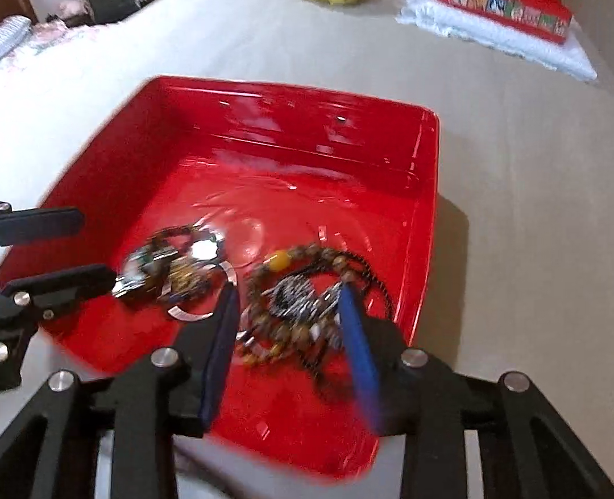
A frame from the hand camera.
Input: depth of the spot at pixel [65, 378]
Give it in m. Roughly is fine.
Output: Maybe 0.06 metres.
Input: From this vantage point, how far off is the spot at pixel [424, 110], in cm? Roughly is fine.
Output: That's 21 centimetres.
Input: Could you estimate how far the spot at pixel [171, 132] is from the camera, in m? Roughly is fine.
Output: I'd say 0.30 metres.
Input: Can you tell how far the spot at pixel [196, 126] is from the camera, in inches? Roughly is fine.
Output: Around 12 inches.
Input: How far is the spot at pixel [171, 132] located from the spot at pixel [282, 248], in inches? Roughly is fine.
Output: 6 inches or so.
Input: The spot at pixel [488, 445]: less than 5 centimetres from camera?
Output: Nope
